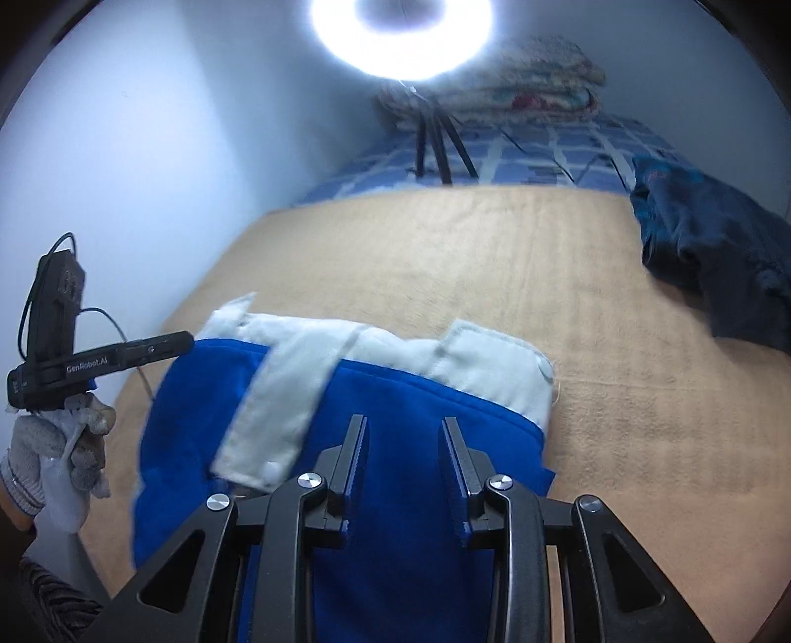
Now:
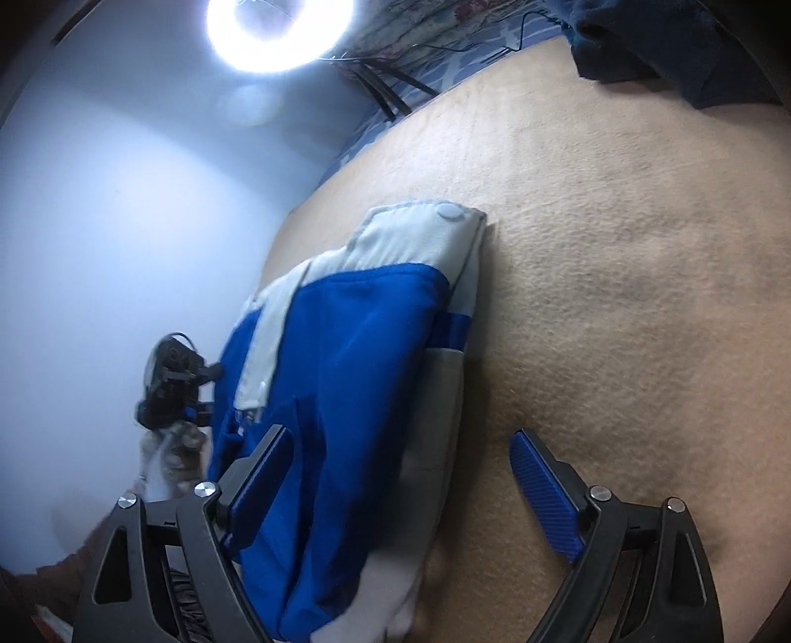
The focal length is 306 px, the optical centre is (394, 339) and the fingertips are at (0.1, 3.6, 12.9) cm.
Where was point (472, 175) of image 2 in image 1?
[530, 310]
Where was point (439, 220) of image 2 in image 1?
[541, 377]
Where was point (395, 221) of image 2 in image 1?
[495, 354]
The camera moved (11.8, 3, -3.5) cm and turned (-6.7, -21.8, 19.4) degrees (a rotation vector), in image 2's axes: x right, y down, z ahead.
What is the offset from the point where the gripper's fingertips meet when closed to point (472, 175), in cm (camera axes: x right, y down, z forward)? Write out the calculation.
Same point in image 1: (530, 310)
Lens distortion: significant, but it mostly cancels in the depth
Corrected for the turn = (530, 310) rotated by (6.7, 21.8, -19.4) degrees = (680, 176)
Shift in x = 680 − 472 = 208 px
Pixels from centre = 680 − 394 = 286 px
Depth = (focal length × move right − pixels from centre × move ahead) / shift = (306 × 11.8 − 286 × (-3.5)) / 208 = (3610.8 − (-1001)) / 208 = 4611.8 / 208 = 22.2 cm
Right of the camera ≈ 6.5 cm
Down from the camera ≈ -13.6 cm
From the fingertips = (right, down, depth) − fingertips = (6.5, -13.6, 22.2) − (0.1, 3.6, 12.9) = (6.4, -17.2, 9.3) cm
Would closing now pinch that exact spot? no
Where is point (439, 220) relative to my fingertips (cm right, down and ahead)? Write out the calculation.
Same point in image 1: (541, 377)
Lens distortion: small
Corrected for the turn = (541, 377) rotated by (6.7, 21.8, -19.4) degrees = (725, 256)
Shift in x = 725 − 439 = 286 px
Pixels from centre = 725 − 394 = 331 px
Depth = (focal length × move right − pixels from centre × move ahead) / shift = (306 × 11.8 − 331 × (-3.5)) / 286 = (3610.8 − (-1158.5)) / 286 = 4769.3 / 286 = 16.7 cm
Right of the camera ≈ 2.6 cm
Down from the camera ≈ -6.9 cm
From the fingertips = (right, down, depth) − fingertips = (2.6, -6.9, 16.7) − (0.1, 3.6, 12.9) = (2.5, -10.5, 3.8) cm
Would closing now pinch that exact spot? no
